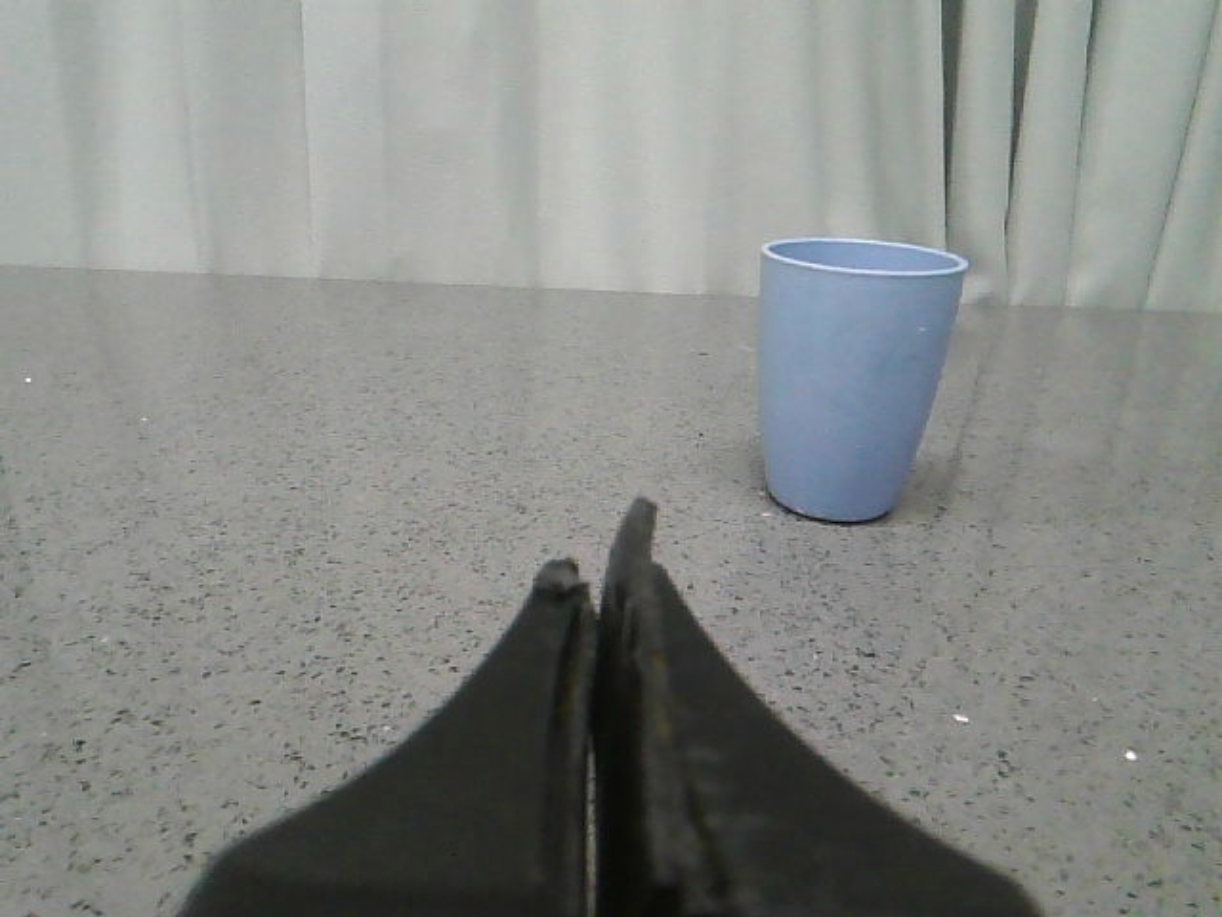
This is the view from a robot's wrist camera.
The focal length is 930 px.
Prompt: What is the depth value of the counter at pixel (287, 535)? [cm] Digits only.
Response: 35.4

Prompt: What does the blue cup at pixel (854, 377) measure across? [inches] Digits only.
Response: 2.7

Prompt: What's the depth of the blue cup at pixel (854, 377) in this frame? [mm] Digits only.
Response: 354

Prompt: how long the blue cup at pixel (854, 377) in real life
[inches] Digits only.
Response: 4.9

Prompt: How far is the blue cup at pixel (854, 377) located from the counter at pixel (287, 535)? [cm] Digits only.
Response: 22.2

